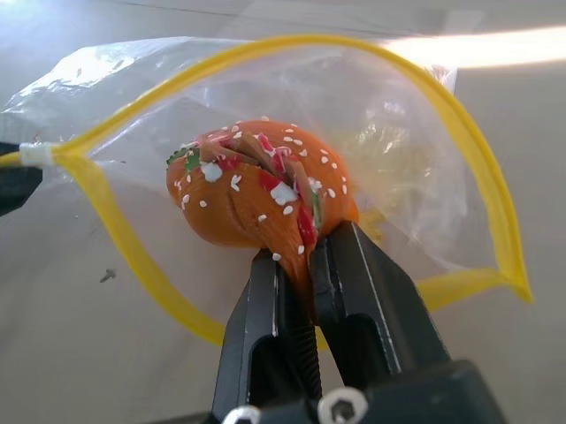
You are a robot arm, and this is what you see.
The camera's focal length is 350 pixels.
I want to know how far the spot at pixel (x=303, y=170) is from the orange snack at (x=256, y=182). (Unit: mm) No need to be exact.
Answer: 12 mm.
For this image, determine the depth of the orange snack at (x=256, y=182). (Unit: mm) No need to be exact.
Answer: 84 mm.
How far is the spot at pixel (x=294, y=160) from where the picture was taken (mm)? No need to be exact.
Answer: 85 mm.
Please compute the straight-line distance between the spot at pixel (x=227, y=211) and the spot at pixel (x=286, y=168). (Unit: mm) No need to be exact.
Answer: 18 mm.
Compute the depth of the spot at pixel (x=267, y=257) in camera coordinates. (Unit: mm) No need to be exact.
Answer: 81 mm.
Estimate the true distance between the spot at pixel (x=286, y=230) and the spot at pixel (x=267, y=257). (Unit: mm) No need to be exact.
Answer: 9 mm.
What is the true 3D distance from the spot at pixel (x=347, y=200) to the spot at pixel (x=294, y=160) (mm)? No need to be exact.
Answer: 16 mm.
